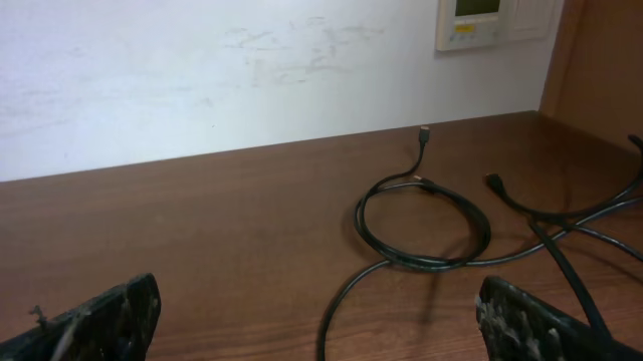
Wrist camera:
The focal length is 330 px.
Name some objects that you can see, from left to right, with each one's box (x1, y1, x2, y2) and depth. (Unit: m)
1. black cable: [317, 127, 643, 361], 0.379 m
2. white wall thermostat: [436, 0, 555, 51], 0.559 m

